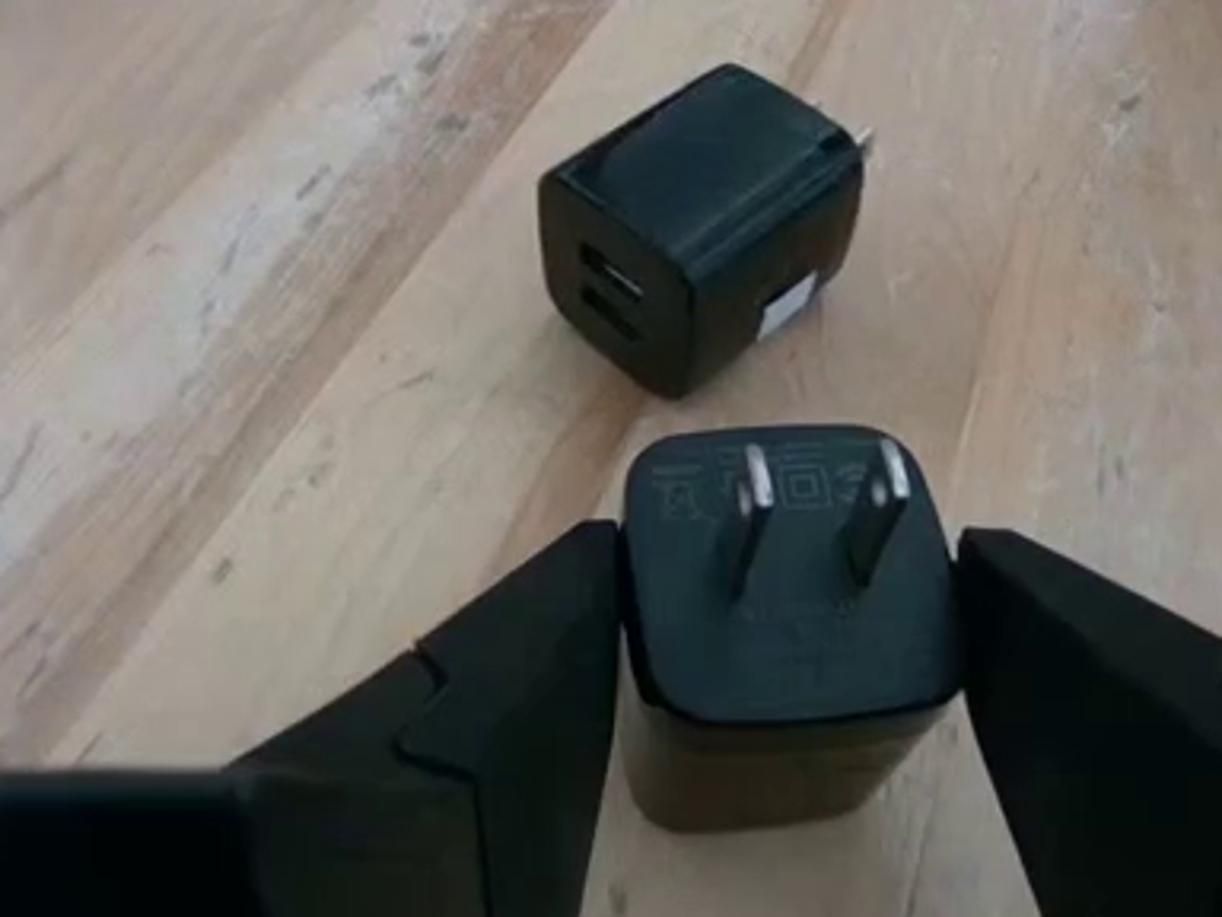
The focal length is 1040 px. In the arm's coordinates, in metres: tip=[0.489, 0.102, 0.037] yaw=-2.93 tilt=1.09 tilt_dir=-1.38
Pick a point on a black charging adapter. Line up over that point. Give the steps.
Black charging adapter: pixel (790, 606)
Going straight down, the gripper lands at: (777, 567)
Gap right in the picture ≈ -0.001 m
Gap up in the picture ≈ -0.010 m
Picture right, in the arm's axes = (cos(yaw), sin(yaw)) = (cos(-2.93), sin(-2.93)) = (-0.978, -0.210)
Picture up, in the arm's axes = (-sin(yaw), cos(yaw)) = (0.210, -0.978)
Move = gap right × picture right + gap up × picture up = -0.001 × (-0.978, -0.210) + (-0.010) × (0.210, -0.978) = (-0.001, 0.010) m
New position = tip + move = (0.489, 0.102) + (-0.001, 0.010) = (0.488, 0.112) m
Distance to move = √((-0.001)² + 0.010²) = 0.010 m
Lined up before moving (within 0.02 m)? 0.010 < 0.02, so yes
